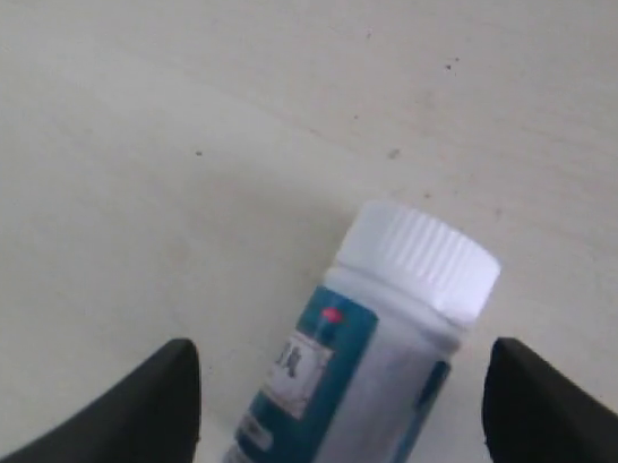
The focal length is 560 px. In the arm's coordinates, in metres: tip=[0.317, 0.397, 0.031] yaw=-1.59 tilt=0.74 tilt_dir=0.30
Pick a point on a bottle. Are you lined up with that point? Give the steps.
Bottle: pixel (352, 371)
Spot straight below the gripper: (342, 377)
Offset right in the image: about 0.005 m
Offset up in the image: about 0.000 m
Image right, in the arm's axes = (cos(yaw), sin(yaw)) = (cos(-1.59), sin(-1.59)) = (-0.019, -1.000)
Image up, in the arm's axes = (-sin(yaw), cos(yaw)) = (1.000, -0.019)
Move = offset right * image right + offset up * image up = 0.005 * (-0.019, -1.000) + 0.000 * (1.000, -0.019) = (0.000, -0.005) m
Goal = tip + move = (0.317, 0.397) + (0.000, -0.005) = (0.317, 0.392) m
Distance to move = sqrt(0.000^2 + (-0.005)^2) = 0.005 m
Lined up (within 0.02 m)? 0.005 < 0.02, so yes
